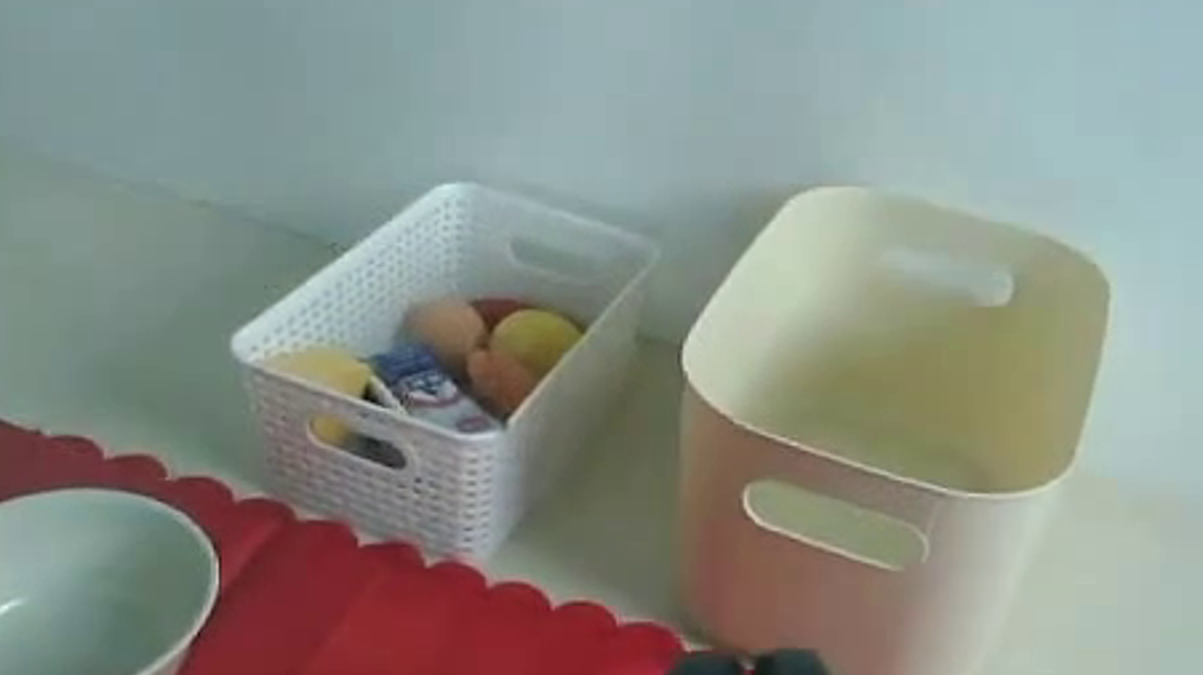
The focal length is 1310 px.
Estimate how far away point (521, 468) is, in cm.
65.2
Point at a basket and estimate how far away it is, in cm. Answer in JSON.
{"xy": [452, 494], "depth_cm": 62.8}
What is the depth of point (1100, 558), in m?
0.717
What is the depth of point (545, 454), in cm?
68.1
